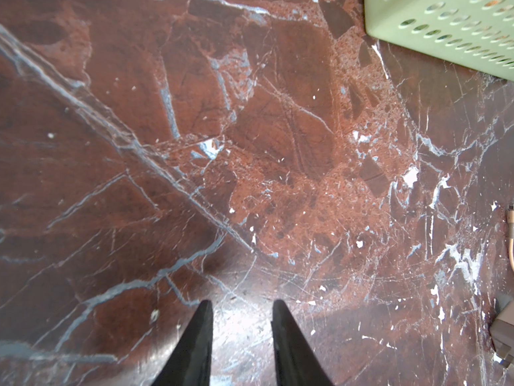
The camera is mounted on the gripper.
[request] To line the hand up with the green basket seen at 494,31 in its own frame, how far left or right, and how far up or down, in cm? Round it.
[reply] Right: 19 cm, up: 11 cm
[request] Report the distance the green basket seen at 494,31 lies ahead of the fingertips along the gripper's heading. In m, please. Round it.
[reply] 0.13 m
